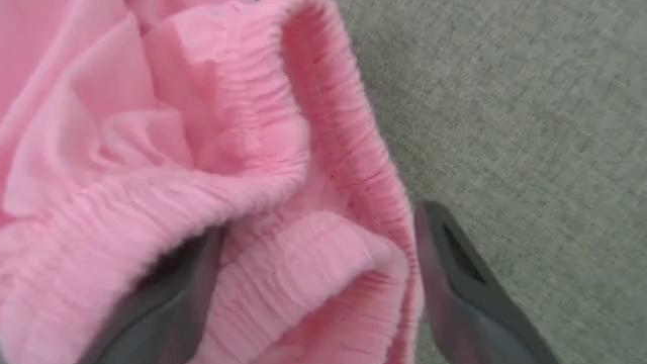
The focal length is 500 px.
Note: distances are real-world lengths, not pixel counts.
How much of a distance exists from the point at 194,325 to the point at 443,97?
87mm

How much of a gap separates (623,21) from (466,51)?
0.042 m

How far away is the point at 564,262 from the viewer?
0.134 m

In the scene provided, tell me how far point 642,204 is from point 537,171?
0.094ft

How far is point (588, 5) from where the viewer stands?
5.06 inches

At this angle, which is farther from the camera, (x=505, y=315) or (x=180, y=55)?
(x=180, y=55)

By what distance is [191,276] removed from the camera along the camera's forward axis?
83 millimetres

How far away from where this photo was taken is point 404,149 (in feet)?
0.445

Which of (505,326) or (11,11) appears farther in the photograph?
(11,11)

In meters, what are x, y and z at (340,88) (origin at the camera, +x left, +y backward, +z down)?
(-0.004, -0.116, -0.022)

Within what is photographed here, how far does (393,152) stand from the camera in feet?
0.446

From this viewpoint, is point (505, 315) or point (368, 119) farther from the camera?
point (368, 119)

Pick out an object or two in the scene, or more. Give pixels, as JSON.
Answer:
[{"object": "gathered elastic waistband", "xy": [283, 173]}]

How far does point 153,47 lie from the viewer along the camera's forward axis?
0.119 m

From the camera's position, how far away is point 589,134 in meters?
0.131

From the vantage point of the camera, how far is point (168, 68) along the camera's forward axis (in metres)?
0.117

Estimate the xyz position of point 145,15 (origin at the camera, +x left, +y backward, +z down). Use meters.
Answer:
(0.046, -0.127, -0.043)

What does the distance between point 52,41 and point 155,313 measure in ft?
0.249
